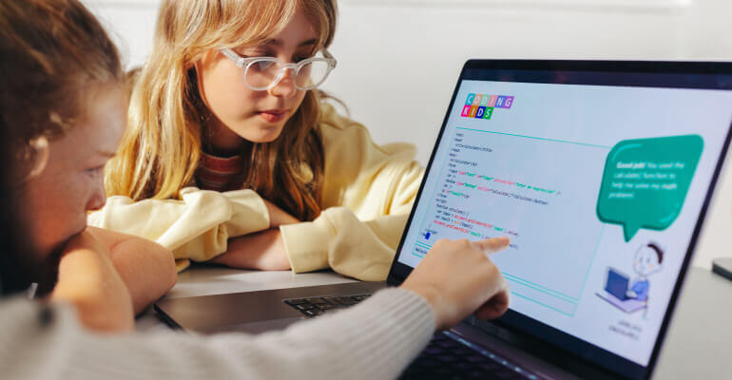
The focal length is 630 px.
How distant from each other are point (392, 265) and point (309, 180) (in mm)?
387

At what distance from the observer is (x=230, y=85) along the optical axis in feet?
3.03

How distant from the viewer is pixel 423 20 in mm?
1405

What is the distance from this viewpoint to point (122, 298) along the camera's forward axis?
1.53 feet

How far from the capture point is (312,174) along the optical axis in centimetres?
107

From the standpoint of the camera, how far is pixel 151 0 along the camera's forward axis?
4.40 ft

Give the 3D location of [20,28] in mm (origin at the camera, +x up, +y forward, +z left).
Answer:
(107, 413, 228)

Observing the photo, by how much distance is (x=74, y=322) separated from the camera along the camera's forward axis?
300mm

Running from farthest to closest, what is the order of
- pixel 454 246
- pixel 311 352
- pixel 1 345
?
pixel 454 246 → pixel 311 352 → pixel 1 345

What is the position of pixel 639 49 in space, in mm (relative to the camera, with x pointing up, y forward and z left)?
(322, 1437, -628)

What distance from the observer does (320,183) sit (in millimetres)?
1072

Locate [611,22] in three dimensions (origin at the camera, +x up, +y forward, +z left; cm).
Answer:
(38, 142, -56)

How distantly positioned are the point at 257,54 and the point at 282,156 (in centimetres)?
22

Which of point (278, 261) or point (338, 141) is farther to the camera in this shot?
point (338, 141)

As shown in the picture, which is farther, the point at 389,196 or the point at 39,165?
the point at 389,196

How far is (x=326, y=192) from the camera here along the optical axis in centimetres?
108

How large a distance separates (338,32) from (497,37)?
0.36m

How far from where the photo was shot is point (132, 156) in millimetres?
985

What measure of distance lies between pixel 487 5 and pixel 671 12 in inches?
16.8

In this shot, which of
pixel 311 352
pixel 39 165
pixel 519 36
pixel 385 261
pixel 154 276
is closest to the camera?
pixel 311 352

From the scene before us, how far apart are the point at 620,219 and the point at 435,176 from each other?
238 millimetres

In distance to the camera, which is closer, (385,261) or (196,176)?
(385,261)

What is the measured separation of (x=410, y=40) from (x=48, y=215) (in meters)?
1.05
